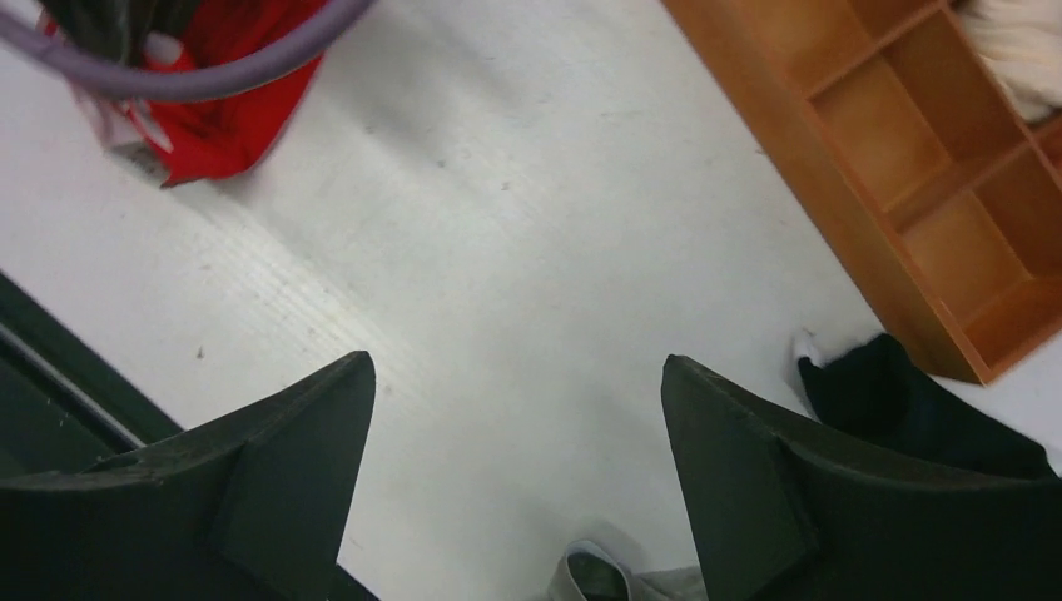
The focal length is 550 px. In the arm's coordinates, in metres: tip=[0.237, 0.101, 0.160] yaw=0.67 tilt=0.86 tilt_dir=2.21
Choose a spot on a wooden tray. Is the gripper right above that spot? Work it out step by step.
Wooden tray: at (919, 172)
Spot straight below the gripper: (509, 328)
Gap right in the image ≈ 0.238 m
Gap up in the image ≈ 0.091 m
Image right, in the arm's axes = (cos(yaw), sin(yaw)) = (cos(0.67), sin(0.67)) = (0.784, 0.621)
Image up, in the arm's axes = (-sin(yaw), cos(yaw)) = (-0.621, 0.784)
Move = gap right × image right + gap up × image up = 0.238 × (0.784, 0.621) + 0.091 × (-0.621, 0.784) = (0.130, 0.219) m
New position = tip + move = (0.237, 0.101) + (0.130, 0.219) = (0.367, 0.320) m
Distance to move = √(0.130² + 0.219²) = 0.255 m
Lined up (within 0.02 m)? 0.255 ≥ 0.02, so no
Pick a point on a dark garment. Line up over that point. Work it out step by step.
Dark garment: at (876, 397)
Spot straight below the gripper: (509, 328)
Gap right in the image ≈ 0.194 m
Gap up in the image ≈ -0.035 m
Image right, in the arm's axes = (cos(yaw), sin(yaw)) = (cos(0.67), sin(0.67)) = (0.784, 0.621)
Image up, in the arm's axes = (-sin(yaw), cos(yaw)) = (-0.621, 0.784)
Move = gap right × image right + gap up × image up = 0.194 × (0.784, 0.621) + (-0.035) × (-0.621, 0.784) = (0.174, 0.093) m
New position = tip + move = (0.237, 0.101) + (0.174, 0.093) = (0.411, 0.194) m
Distance to move = √(0.174² + 0.093²) = 0.197 m
Lined up before the move (within 0.02 m)? 0.197 ≥ 0.02, so no
